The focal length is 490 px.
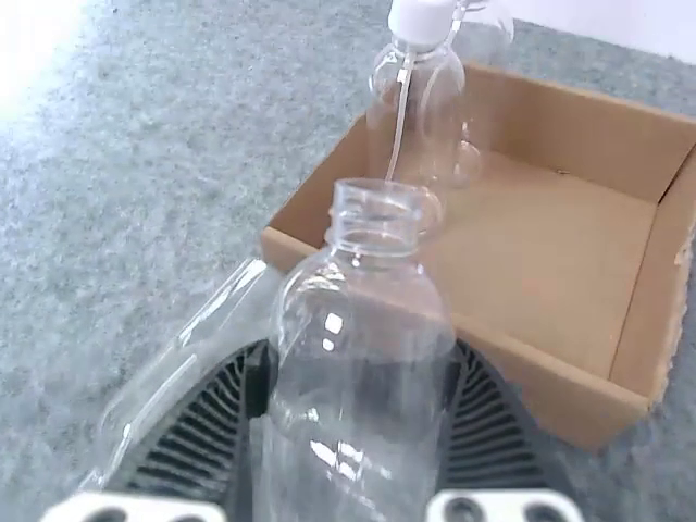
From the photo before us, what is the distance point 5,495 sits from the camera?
19.5 cm

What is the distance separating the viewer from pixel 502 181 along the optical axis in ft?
0.931

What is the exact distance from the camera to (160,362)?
22.7 centimetres

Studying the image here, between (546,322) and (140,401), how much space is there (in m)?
0.187

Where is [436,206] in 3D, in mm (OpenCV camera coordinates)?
(44, -31, 274)

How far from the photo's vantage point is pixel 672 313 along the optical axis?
0.173m

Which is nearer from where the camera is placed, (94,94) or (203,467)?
(203,467)

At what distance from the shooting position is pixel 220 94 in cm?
34.9

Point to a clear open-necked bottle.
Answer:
[359,360]

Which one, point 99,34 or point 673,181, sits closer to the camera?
point 673,181

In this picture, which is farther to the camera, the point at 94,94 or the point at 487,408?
the point at 94,94

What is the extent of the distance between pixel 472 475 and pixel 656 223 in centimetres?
22.4

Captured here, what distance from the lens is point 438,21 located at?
177 millimetres

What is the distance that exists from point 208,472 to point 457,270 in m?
0.187

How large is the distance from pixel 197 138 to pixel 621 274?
0.262 meters

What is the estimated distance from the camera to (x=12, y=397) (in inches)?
8.67

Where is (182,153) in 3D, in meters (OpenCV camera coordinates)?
(-0.112, -0.068, 0.312)

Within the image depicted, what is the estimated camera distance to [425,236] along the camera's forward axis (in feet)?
0.866
